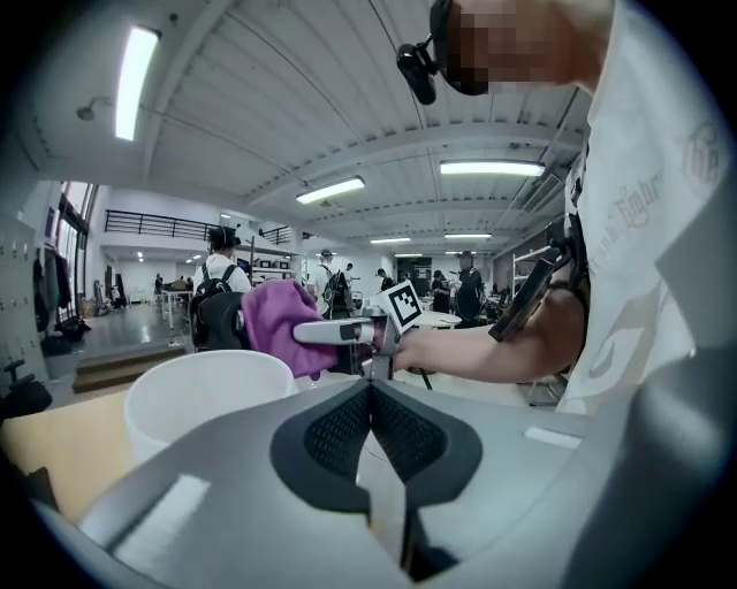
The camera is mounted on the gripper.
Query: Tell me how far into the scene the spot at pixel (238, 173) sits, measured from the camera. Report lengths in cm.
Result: The spot at pixel (238, 173) has a depth from the camera of 203.4 cm.
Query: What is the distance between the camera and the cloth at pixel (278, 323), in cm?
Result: The z-distance from the camera to the cloth at pixel (278, 323) is 19.3 cm.
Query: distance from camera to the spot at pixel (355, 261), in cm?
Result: The camera is separated from the spot at pixel (355, 261) by 511.3 cm.
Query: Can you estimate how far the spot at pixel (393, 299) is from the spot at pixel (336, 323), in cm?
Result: The distance from the spot at pixel (336, 323) to the spot at pixel (393, 299) is 8.7 cm.
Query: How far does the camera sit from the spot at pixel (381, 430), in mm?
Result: The spot at pixel (381, 430) lies at roughly 91 mm from the camera.
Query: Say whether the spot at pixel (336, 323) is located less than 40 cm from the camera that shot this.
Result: Yes
